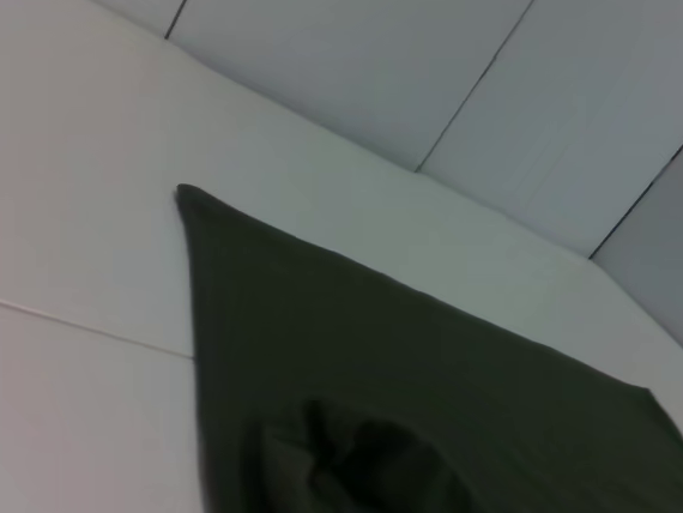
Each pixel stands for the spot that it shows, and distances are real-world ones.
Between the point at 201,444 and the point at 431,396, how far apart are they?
0.195 meters

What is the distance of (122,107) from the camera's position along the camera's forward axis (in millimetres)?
598

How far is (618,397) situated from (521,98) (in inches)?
18.53

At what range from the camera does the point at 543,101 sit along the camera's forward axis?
1011 mm

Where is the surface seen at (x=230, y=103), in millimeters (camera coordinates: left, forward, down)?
(118, 785, -163)

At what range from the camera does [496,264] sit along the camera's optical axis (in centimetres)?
84.5

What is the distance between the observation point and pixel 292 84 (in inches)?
35.78

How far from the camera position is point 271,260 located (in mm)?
503

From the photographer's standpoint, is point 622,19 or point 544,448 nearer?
point 544,448

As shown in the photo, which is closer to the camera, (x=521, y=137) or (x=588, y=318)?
(x=588, y=318)

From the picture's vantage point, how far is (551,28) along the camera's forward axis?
3.144 ft

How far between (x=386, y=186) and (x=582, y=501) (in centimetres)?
47.1

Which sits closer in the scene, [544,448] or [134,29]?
[544,448]

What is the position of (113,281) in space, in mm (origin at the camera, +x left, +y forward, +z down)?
(119, 381, 13)

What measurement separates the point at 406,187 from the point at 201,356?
58.1cm

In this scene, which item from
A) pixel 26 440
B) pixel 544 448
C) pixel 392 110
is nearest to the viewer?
pixel 26 440

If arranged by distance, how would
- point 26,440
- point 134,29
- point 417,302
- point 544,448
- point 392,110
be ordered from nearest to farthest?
point 26,440, point 544,448, point 417,302, point 134,29, point 392,110

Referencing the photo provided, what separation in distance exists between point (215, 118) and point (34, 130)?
0.252m

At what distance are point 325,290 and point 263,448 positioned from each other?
19.8 centimetres

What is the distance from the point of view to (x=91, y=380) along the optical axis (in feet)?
1.014

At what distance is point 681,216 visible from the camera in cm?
108.8

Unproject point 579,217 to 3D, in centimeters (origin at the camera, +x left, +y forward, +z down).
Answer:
(-36.7, 113.8, -6.0)

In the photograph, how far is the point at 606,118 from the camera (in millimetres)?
1051
